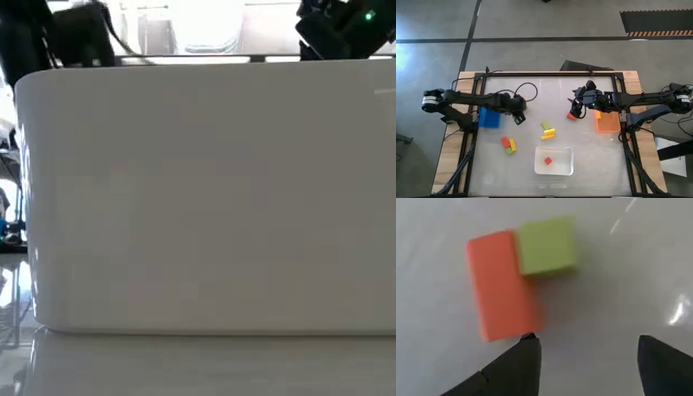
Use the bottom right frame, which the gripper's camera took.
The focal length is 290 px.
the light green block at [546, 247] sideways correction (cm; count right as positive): -2.0
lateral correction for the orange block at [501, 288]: left
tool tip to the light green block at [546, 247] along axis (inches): 2.3
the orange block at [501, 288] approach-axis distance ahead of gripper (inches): 2.1
